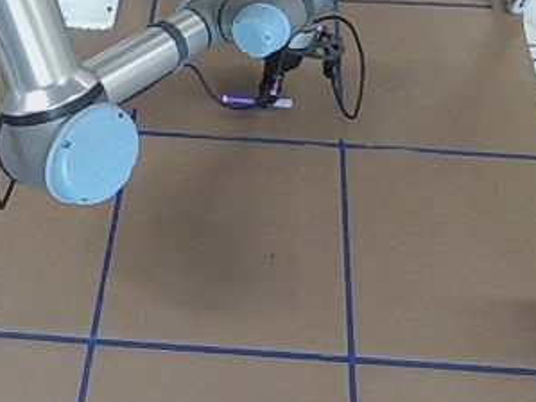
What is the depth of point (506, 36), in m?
1.40
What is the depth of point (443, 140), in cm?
124.6
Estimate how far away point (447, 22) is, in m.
1.43
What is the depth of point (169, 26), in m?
1.01
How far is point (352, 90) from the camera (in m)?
1.32
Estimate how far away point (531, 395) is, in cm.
97.7
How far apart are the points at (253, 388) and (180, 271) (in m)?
0.22
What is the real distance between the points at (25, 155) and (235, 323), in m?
0.47
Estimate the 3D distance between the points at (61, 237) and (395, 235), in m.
0.57
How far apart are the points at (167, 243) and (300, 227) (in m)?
0.23
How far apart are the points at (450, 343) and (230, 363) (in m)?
0.34
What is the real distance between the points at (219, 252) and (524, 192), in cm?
55.7
